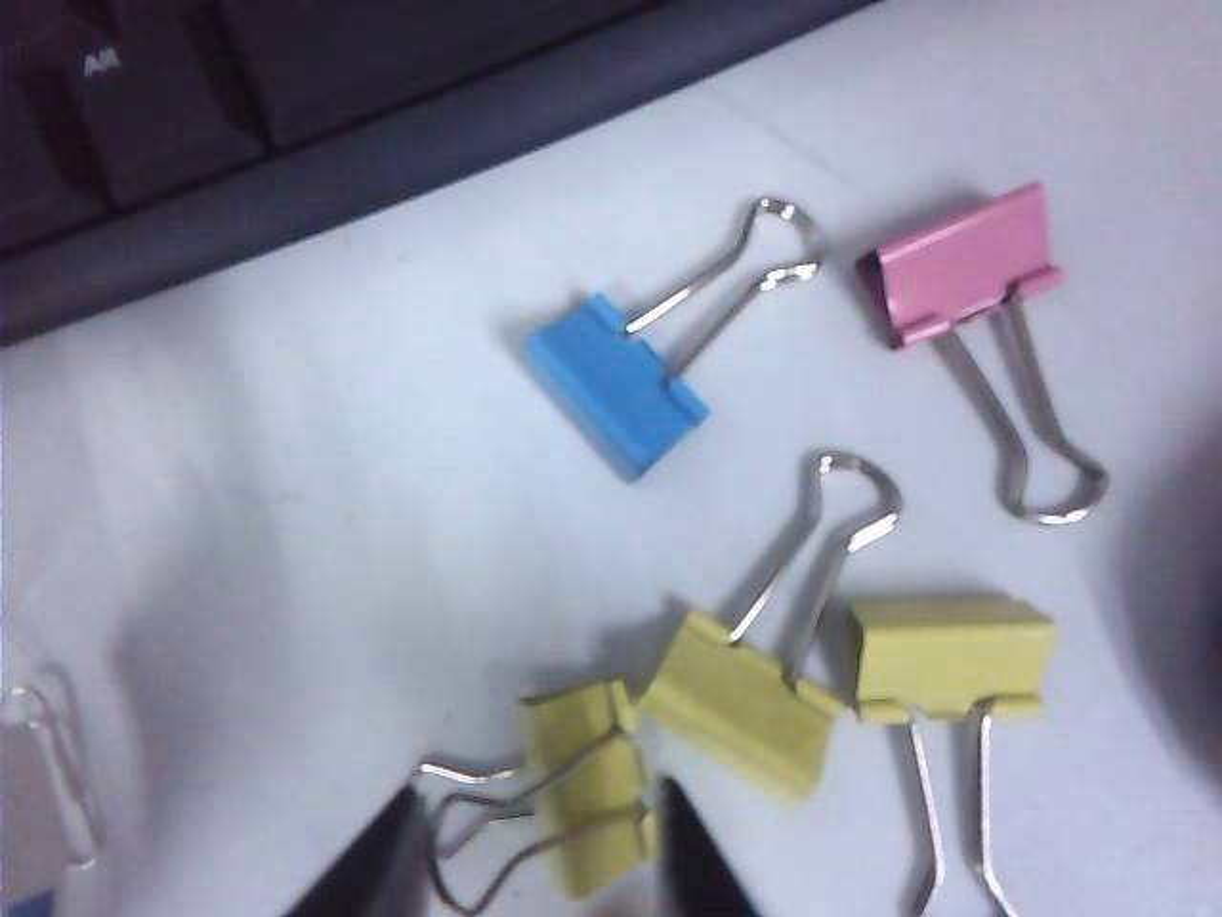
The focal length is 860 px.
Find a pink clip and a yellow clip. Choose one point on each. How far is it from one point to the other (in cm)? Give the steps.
Pink clip: pixel (951, 272), depth ≈ 12.7 cm
Yellow clip: pixel (936, 658), depth ≈ 12.0 cm
Offset in the image plane ≈ 5.5 cm
Depth offset = 12.7 - 12.0 = 0.7 cm
Distance = √(offset in the image plane² + depth offset²) = √(5.5² + 0.7²) = 5.5 cm
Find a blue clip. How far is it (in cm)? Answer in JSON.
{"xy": [631, 402], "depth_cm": 12.7}
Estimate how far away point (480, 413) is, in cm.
13.5
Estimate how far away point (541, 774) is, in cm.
12.1
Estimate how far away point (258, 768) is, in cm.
13.0
